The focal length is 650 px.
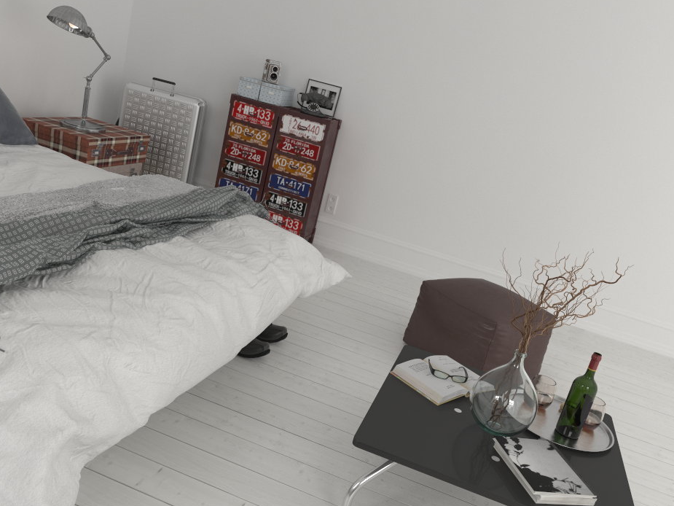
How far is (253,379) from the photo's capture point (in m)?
2.68

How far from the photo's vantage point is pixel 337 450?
2.34 meters

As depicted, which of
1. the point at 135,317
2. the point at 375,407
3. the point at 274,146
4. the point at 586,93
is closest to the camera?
the point at 135,317

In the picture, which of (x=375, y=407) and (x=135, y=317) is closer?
(x=135, y=317)

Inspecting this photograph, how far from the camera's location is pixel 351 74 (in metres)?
4.56

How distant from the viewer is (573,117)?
4203mm

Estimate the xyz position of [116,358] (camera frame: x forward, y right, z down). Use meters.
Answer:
(1.65, -0.56, 0.27)

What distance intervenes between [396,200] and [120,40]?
2426mm

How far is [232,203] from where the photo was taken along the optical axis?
301 cm

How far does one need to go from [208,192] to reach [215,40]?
2204mm

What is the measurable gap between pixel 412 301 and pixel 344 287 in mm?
453

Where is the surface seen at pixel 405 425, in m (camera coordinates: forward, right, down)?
(2.00, 0.21, 0.53)

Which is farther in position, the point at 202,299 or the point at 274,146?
the point at 274,146

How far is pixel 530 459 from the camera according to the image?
190 cm

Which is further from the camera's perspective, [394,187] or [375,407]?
[394,187]

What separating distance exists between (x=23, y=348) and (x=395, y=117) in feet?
11.3

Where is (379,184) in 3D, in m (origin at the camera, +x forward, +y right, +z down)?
(4.66, 0.30, -0.50)

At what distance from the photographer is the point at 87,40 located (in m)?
4.57

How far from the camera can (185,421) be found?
2.28 m

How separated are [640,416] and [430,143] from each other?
2.19 m

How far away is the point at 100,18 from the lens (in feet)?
15.2

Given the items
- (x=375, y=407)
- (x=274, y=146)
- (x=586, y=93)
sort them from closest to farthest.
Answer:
(x=375, y=407) < (x=586, y=93) < (x=274, y=146)

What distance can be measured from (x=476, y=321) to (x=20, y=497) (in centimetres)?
220
